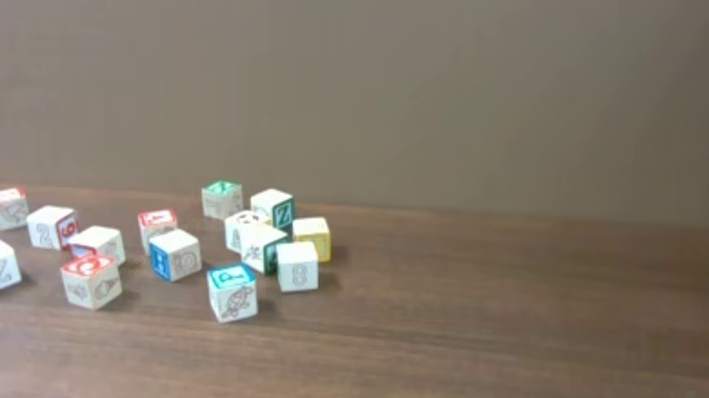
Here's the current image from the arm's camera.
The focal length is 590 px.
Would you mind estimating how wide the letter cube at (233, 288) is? 1.4 inches
